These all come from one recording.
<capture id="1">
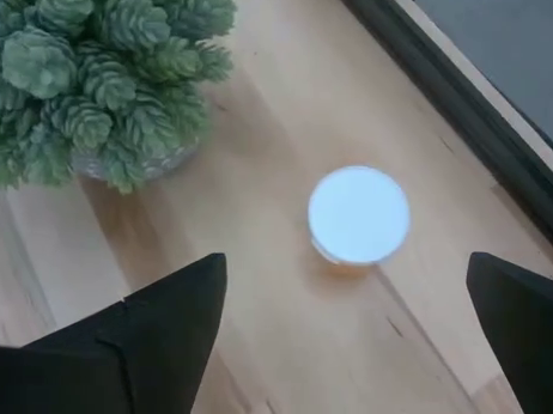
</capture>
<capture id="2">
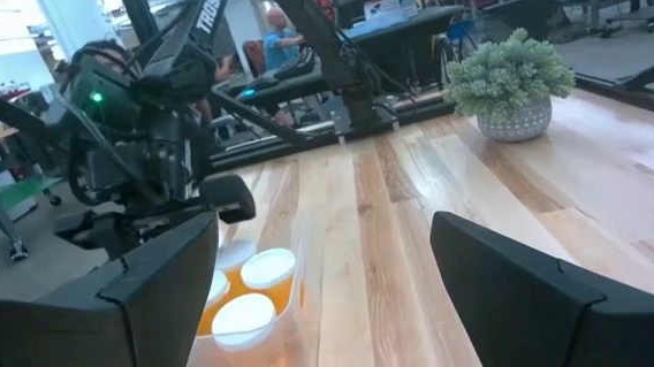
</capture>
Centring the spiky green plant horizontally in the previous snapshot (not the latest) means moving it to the right.
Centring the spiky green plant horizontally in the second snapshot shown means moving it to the left.
